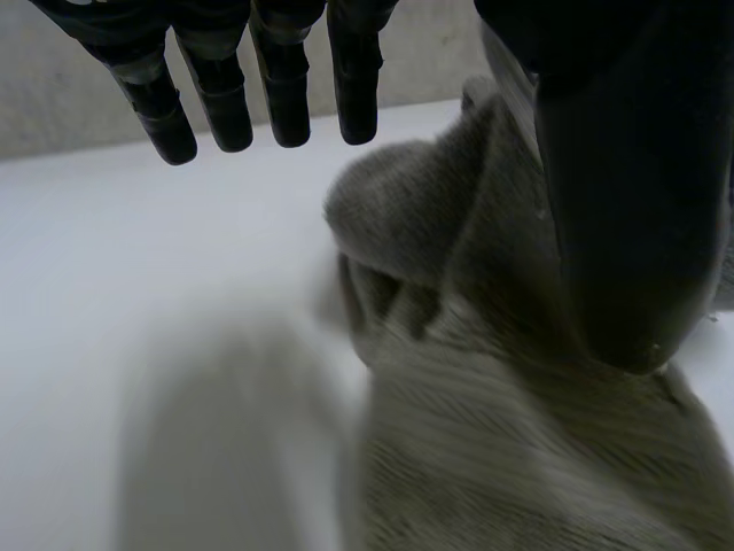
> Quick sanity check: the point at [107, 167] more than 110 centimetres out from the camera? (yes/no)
No
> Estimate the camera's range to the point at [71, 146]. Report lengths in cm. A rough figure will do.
Roughly 64 centimetres
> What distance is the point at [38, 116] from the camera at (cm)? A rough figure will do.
Roughly 61 centimetres
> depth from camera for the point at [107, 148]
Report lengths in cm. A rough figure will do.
Roughly 62 centimetres
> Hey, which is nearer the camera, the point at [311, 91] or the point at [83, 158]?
The point at [83, 158]
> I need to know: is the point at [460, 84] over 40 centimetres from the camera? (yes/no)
Yes
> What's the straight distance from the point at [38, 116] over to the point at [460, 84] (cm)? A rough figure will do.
Roughly 70 centimetres
